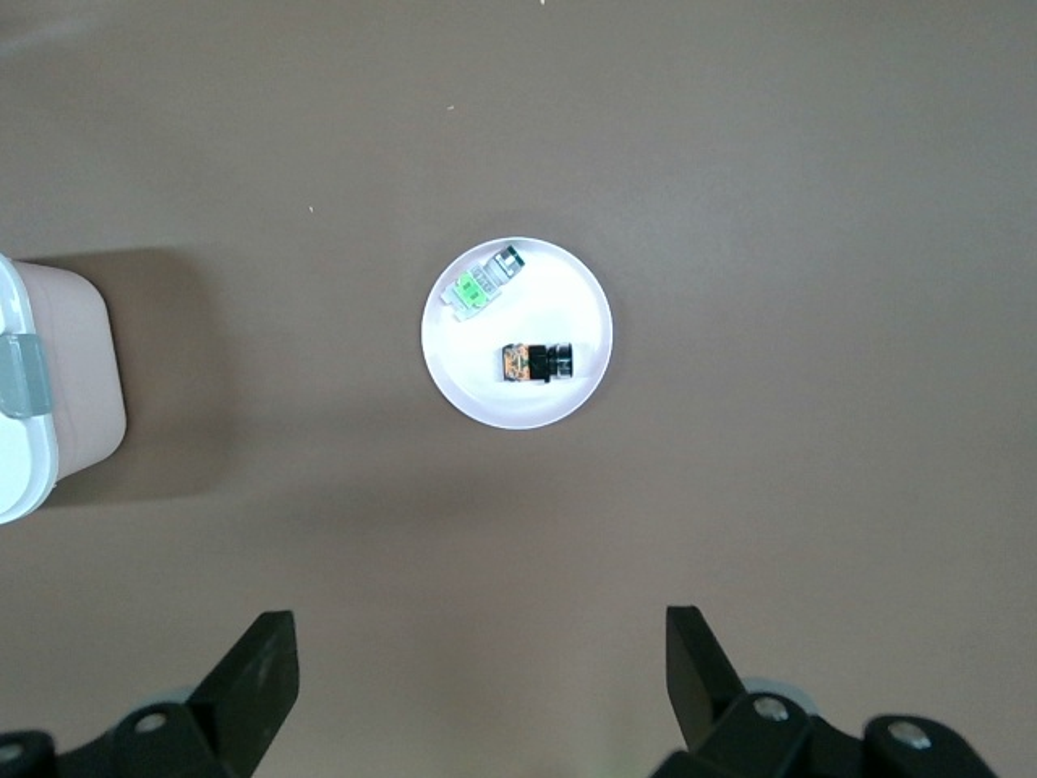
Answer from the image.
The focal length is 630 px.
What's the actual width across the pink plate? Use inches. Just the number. 7.3
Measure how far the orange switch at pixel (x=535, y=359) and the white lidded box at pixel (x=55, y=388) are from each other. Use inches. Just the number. 16.4
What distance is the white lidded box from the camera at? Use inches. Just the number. 20.6
